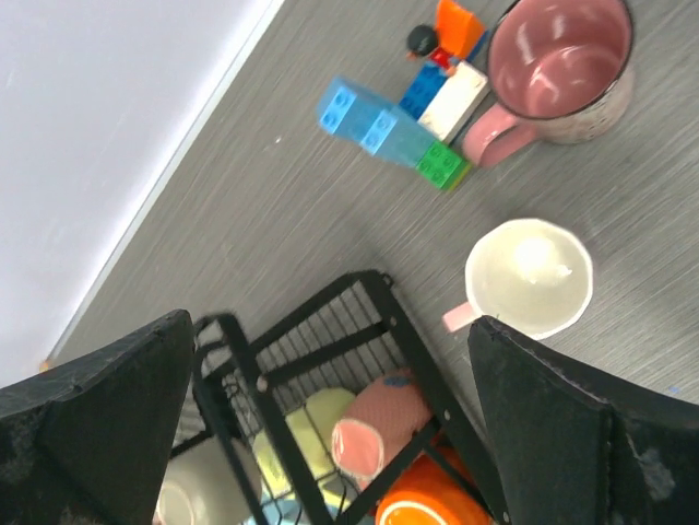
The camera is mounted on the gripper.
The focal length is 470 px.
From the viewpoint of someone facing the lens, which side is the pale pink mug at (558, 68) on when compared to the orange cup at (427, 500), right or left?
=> left
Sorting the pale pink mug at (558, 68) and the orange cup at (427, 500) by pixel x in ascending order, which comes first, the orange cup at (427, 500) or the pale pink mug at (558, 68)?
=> the orange cup
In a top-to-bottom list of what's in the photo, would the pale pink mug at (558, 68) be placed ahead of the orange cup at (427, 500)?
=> yes
